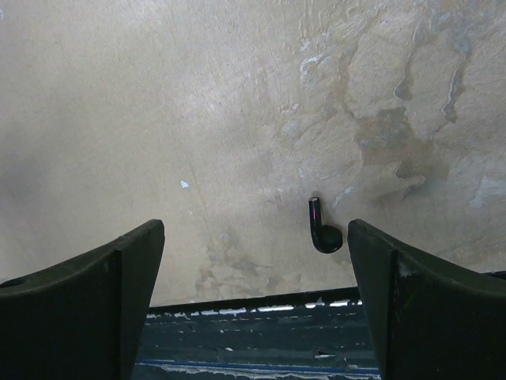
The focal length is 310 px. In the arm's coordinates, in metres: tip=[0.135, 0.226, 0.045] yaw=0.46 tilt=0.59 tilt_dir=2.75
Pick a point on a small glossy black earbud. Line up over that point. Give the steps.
Small glossy black earbud: pixel (327, 237)
Going straight down, the gripper lands at: (280, 196)
Gap right in the picture ≈ 0.029 m
Gap up in the picture ≈ -0.018 m
Picture right, in the arm's axes = (cos(yaw), sin(yaw)) = (cos(0.46), sin(0.46)) = (0.896, 0.444)
Picture up, in the arm's axes = (-sin(yaw), cos(yaw)) = (-0.444, 0.896)
Move = gap right * picture right + gap up * picture up = 0.029 * (0.896, 0.444) + (-0.018) * (-0.444, 0.896) = (0.034, -0.003) m
New position = tip + move = (0.135, 0.226) + (0.034, -0.003) = (0.169, 0.223) m
Length of the move = sqrt(0.034^2 + (-0.003)^2) = 0.034 m
Lined up to begin with (within 0.02 m)? 0.034 >= 0.02, so no
